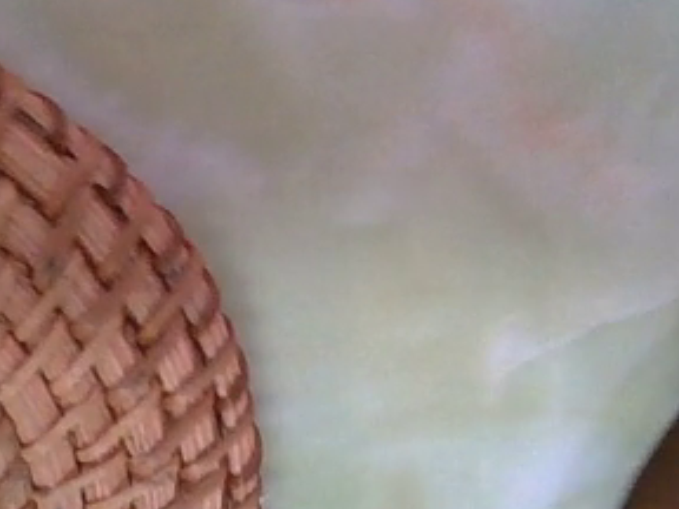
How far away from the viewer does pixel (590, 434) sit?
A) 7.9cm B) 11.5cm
B)
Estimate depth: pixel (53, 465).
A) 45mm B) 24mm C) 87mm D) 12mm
C)
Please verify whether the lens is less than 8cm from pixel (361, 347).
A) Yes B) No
B)
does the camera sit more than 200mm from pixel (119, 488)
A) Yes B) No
B)
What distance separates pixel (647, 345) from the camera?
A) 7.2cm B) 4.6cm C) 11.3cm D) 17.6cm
C)
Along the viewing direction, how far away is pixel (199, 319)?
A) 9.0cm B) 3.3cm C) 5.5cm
A)
